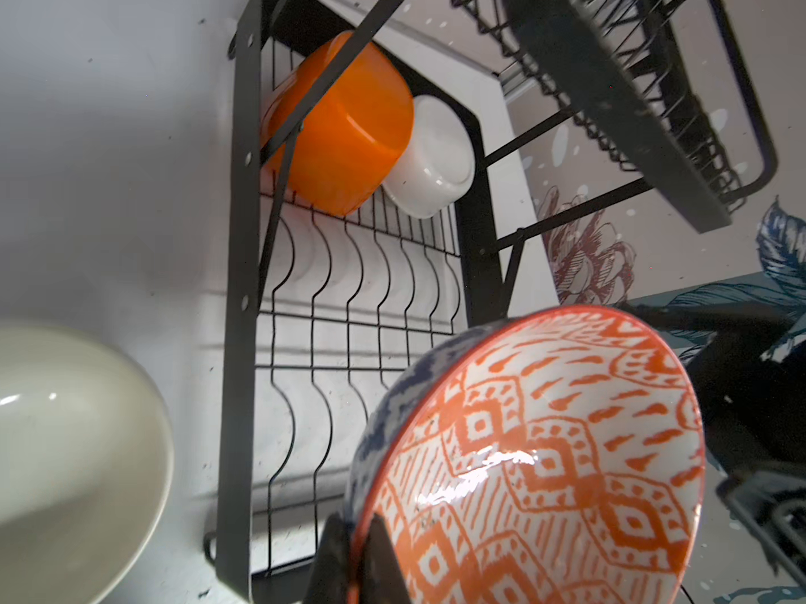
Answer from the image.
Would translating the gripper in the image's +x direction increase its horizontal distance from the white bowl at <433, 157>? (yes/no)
no

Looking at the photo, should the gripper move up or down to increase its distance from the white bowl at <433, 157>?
down

